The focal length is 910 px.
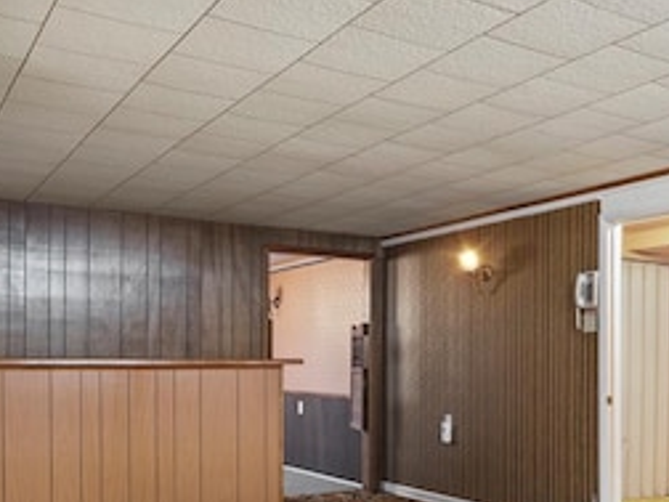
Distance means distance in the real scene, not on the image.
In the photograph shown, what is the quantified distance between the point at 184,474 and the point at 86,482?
551 millimetres

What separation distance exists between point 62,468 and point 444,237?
339 centimetres

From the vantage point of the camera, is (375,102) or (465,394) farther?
(465,394)

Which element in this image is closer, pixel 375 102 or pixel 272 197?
pixel 375 102

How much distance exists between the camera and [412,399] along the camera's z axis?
752 centimetres

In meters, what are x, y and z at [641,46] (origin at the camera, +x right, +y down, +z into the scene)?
(1.11, -0.74, 3.24)

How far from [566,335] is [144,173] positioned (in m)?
2.83

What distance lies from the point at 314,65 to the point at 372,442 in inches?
191

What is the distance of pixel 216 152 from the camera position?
17.1 ft

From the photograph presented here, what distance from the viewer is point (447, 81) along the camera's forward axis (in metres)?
3.73

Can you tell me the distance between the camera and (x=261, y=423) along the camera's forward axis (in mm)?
5808

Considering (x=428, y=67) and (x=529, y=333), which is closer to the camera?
(x=428, y=67)

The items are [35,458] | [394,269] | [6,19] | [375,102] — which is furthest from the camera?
[394,269]

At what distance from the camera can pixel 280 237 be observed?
7768mm

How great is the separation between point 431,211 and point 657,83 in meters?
3.20

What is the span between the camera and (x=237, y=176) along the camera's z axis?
19.1 ft

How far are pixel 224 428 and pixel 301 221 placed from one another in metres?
2.22

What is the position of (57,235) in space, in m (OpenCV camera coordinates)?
(-1.96, -0.08, 7.10)

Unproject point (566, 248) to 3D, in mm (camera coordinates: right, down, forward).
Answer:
(1549, -22, 5917)

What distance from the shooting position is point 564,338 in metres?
5.87

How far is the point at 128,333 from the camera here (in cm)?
722

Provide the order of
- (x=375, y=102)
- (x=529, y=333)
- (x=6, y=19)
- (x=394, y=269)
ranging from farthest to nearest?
1. (x=394, y=269)
2. (x=529, y=333)
3. (x=375, y=102)
4. (x=6, y=19)

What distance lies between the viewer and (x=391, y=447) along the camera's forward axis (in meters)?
7.77
